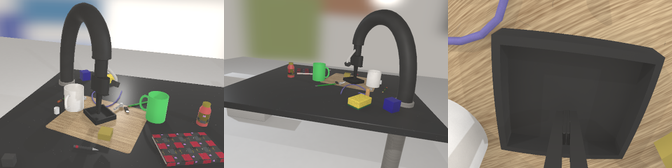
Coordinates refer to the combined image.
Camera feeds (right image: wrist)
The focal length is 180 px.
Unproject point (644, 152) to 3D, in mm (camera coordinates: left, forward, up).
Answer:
(-94, 175, -79)

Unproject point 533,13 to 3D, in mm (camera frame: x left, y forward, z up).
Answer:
(18, 109, 46)

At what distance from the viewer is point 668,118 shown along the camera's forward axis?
15.1cm

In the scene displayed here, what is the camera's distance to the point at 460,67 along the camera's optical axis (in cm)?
12.9

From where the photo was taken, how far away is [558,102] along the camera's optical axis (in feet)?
0.455

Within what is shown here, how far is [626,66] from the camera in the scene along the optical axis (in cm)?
12.2

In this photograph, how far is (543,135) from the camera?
0.157 metres

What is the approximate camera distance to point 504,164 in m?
0.188

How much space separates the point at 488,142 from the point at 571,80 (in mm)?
113

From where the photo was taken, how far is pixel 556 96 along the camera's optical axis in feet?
0.446

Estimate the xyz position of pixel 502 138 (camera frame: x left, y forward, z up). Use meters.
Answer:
(0.047, 0.137, -0.045)

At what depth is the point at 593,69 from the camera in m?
0.124

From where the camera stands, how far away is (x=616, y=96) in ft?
0.443
